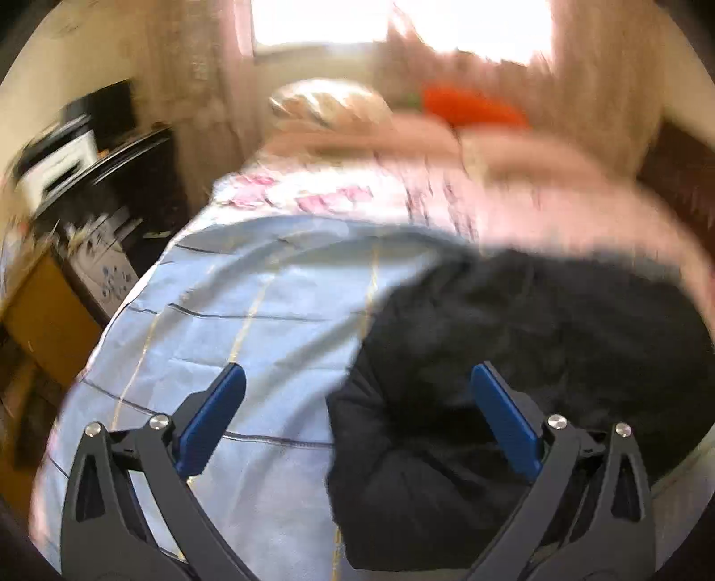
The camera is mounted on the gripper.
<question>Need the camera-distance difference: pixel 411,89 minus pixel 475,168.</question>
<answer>around 0.201 metres</answer>
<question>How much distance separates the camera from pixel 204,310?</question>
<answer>around 0.341 metres</answer>
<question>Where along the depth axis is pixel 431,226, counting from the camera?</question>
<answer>around 0.472 metres</answer>
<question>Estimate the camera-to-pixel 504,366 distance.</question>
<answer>around 0.149 metres</answer>
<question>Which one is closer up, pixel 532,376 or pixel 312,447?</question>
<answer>pixel 532,376</answer>
